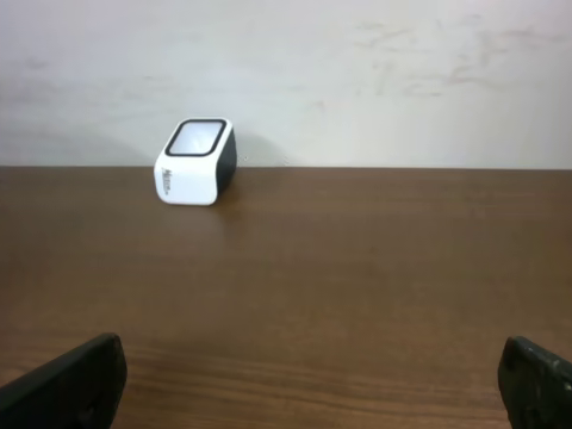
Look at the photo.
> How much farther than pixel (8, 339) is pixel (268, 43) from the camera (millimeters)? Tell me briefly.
Around 204 mm deeper.
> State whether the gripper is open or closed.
The gripper is open.
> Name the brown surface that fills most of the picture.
A wooden tabletop
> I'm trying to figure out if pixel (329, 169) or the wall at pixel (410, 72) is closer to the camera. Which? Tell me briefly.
The wall at pixel (410, 72), I think.
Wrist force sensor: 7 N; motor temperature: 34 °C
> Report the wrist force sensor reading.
The wrist force sensor reads 7 N.
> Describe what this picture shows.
A small white and black boxy device with a square panel on top sits near the back of a brown wooden surface against a pale wall, with two dark gripper fingers at the lower corners.
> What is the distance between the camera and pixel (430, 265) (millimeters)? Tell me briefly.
Its depth is about 389 mm.
